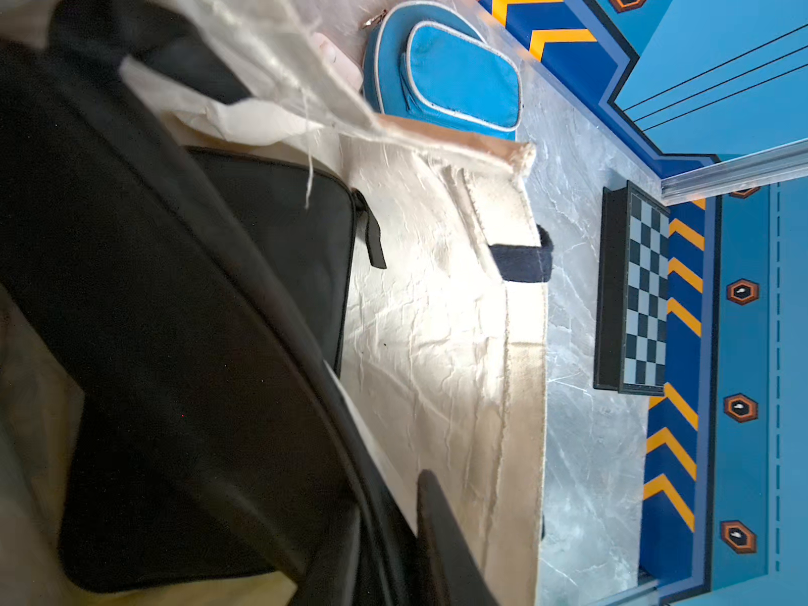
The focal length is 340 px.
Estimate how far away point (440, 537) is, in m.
0.069
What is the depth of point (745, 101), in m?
0.533
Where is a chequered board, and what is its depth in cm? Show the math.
Pixel: (647, 297)
Edge pixels: (642, 393), (651, 200)
Apparent size = sqrt((651 - 642)^2 + (393 - 200)^2) = 193 px
Actual size ≈ 31.1 cm
Depth = focal length * actual size / apparent size = 340 * 31.1 / 193 = 54.8 cm
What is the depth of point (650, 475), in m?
0.682
